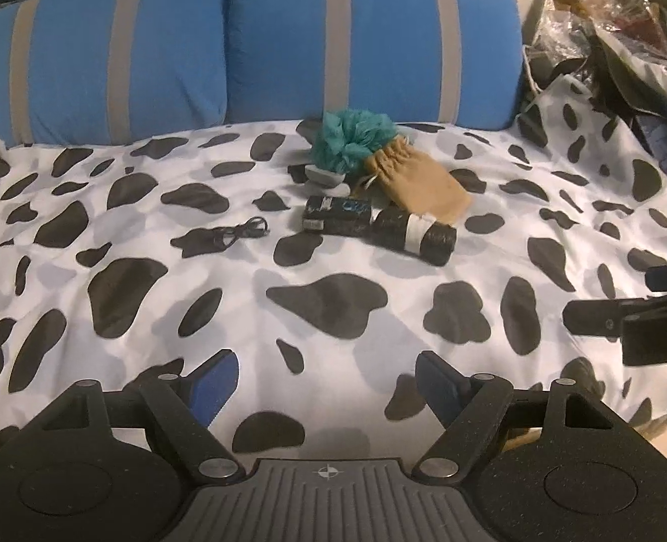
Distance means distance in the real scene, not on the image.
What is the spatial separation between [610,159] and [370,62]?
0.467m

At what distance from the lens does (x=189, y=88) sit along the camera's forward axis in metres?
0.547

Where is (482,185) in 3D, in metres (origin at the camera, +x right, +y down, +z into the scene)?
(0.215, -0.124, 0.499)

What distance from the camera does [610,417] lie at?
66mm

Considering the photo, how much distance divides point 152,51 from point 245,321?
1.717 feet

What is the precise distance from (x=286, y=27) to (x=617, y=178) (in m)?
0.632

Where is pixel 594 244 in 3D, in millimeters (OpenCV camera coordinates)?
(336, -34, 395)

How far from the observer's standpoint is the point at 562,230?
411 mm

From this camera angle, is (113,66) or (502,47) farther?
(502,47)

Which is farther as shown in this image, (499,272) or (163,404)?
(499,272)

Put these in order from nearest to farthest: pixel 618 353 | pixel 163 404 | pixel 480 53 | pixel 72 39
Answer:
pixel 163 404 < pixel 618 353 < pixel 72 39 < pixel 480 53

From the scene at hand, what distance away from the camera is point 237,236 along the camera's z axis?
15.26 inches

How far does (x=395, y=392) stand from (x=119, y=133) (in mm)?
618

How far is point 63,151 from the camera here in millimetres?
531

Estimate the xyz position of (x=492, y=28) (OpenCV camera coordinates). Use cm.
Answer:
(32.0, -48.2, 58.0)

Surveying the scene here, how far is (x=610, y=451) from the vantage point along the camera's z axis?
0.178 ft

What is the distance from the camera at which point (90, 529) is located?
1.48 inches

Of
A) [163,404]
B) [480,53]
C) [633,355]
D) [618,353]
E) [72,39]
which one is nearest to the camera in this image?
[163,404]

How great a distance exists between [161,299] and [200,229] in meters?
0.116

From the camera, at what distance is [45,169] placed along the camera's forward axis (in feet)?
1.650

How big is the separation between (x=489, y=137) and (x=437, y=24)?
0.245 metres

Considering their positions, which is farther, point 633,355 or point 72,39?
point 72,39

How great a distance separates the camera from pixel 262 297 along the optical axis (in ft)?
1.029
